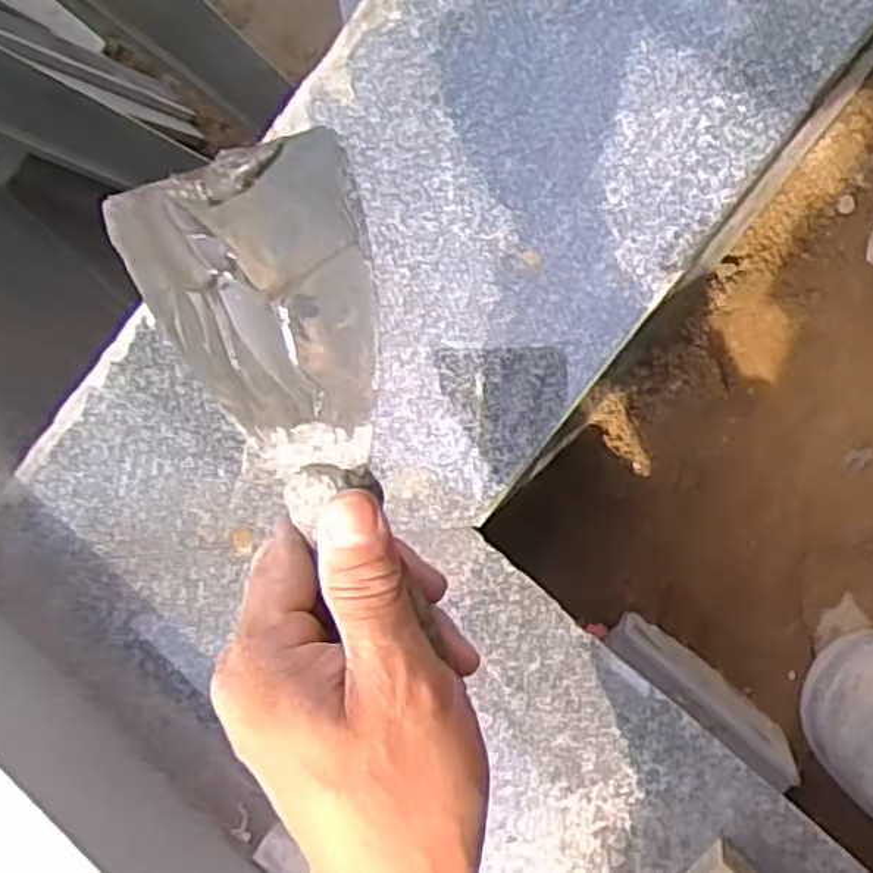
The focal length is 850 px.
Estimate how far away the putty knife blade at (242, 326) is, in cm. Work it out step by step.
Edge pixels: (163, 179), (313, 544)
Actual span: about 11.4 cm
Span in the image = sqrt((313 - 163)^2 + (544 - 179)^2) = 395 px
Depth = focal length * actual span / span in the image = 850 * 11.4 / 395 = 24.5 cm
